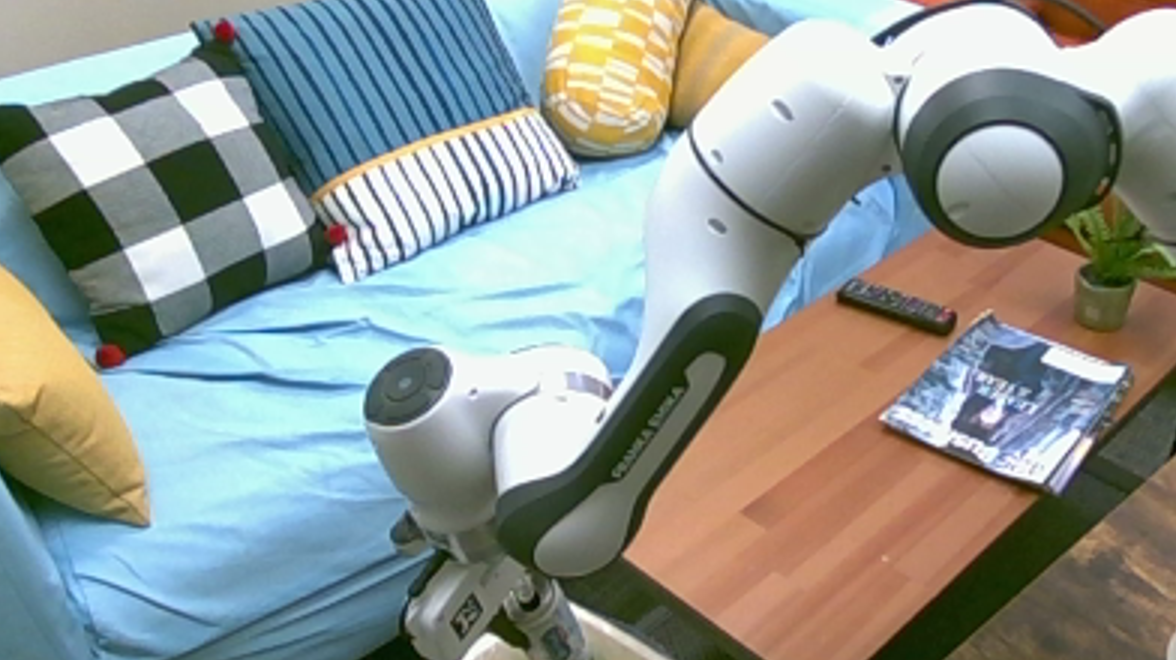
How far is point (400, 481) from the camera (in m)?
0.859
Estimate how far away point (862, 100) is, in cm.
71.2
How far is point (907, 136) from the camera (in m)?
0.747
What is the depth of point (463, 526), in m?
0.900
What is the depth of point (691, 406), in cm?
77.8
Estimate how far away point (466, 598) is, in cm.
95.4
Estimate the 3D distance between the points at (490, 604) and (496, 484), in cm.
13.8
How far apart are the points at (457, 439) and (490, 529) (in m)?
0.104
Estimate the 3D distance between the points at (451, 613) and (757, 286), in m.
0.387
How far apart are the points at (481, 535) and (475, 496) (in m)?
0.043
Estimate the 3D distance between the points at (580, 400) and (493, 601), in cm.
23.4
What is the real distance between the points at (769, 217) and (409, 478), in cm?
32.8
